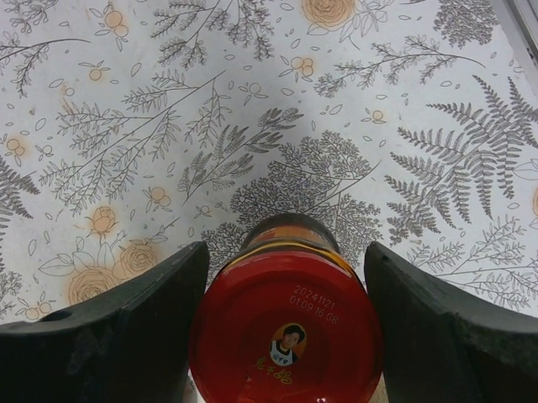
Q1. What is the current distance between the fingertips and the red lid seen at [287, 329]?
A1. Something like 1.9 in.

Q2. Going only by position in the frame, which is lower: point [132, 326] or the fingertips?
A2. In the frame, point [132, 326] appears lower than the fingertips.

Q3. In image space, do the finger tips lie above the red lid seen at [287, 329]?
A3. Yes.

